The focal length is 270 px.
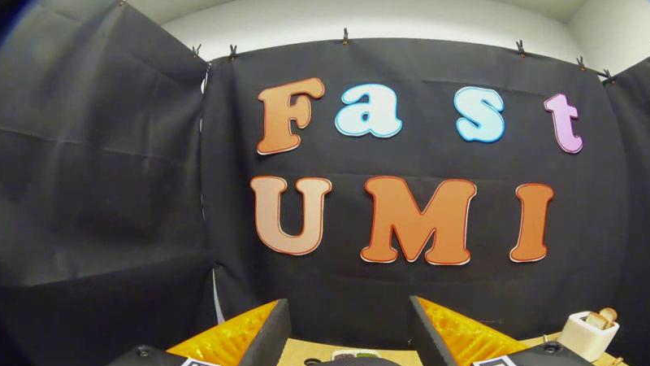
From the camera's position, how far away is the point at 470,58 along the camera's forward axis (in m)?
0.807

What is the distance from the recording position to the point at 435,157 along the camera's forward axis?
79.7 centimetres

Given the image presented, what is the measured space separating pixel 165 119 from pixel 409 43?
1.006 metres

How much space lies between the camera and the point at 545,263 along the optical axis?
633 mm

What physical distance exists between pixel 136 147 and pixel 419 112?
963 millimetres

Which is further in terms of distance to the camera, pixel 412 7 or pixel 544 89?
pixel 412 7

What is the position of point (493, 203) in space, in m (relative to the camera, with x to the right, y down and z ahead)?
(0.553, 0.074, 0.722)

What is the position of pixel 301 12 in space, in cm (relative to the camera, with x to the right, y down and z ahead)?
(-13.8, -99.3, 106.1)

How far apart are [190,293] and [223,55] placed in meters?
1.224

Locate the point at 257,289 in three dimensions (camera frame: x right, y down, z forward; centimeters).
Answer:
(-28.5, 49.4, 97.0)

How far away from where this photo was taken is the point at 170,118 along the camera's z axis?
0.835 m

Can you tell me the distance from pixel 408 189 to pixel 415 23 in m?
0.874

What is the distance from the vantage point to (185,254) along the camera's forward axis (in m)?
0.824

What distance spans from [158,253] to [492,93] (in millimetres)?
1339

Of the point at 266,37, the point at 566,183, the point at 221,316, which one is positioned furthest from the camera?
the point at 266,37

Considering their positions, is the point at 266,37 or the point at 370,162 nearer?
the point at 370,162

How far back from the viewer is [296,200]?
2.949ft

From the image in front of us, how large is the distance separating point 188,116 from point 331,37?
2.357 ft

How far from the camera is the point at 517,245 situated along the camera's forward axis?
2.221 ft

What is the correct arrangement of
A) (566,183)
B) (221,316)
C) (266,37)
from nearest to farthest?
(566,183), (221,316), (266,37)

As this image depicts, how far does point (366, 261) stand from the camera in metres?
0.808

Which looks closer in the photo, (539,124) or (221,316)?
(539,124)

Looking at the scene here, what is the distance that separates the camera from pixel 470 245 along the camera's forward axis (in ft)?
2.378
